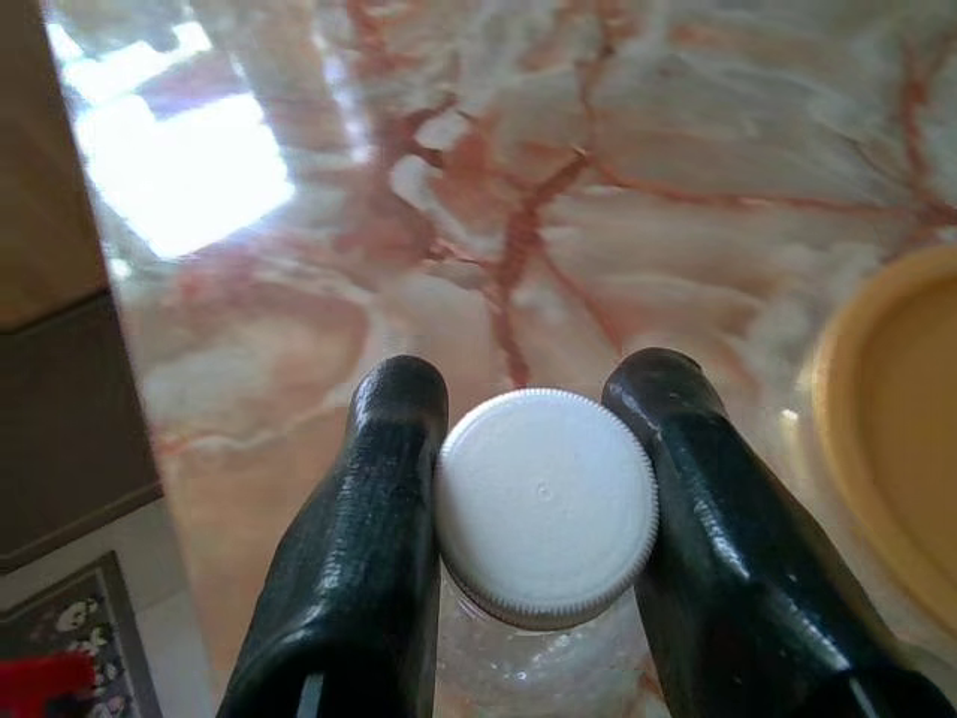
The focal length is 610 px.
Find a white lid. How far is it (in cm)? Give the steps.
Location: (546, 497)
Edges: (546, 389), (546, 628)
Span in pixels = 628 - 389 = 239 px
True span: about 3.0 cm
Distance from the camera = focal length * true span / span in pixels = 610 * 3.0 / 239 = 7.7 cm
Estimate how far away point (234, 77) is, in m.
0.33
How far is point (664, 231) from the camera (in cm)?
26.1
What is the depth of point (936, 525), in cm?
14.2
